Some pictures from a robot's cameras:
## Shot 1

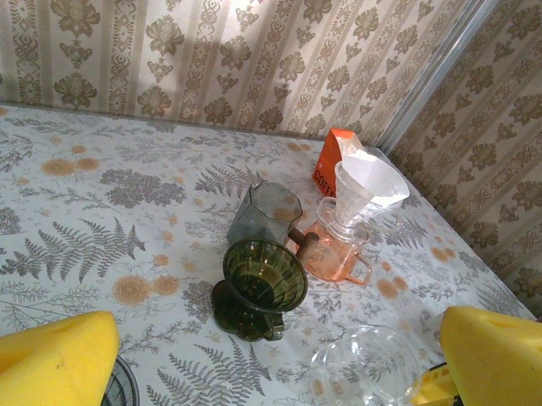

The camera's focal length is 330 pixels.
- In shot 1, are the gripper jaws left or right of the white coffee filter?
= left
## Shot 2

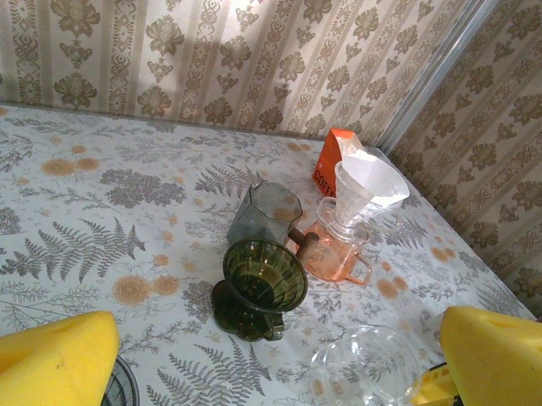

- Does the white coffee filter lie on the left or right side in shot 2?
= right
